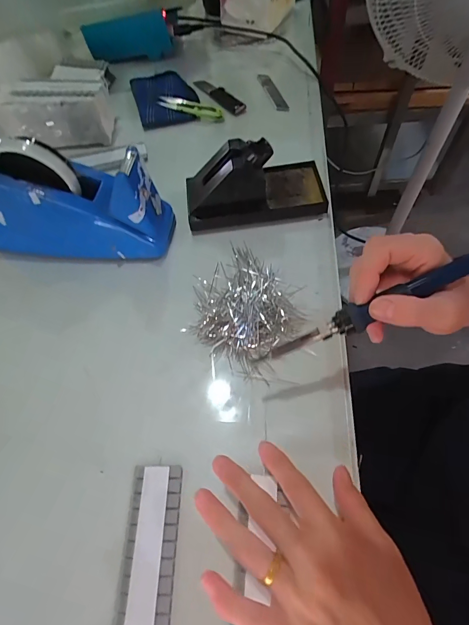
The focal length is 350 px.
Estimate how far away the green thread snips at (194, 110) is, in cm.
51.1
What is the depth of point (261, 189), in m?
0.356
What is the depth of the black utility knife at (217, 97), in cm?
53.0
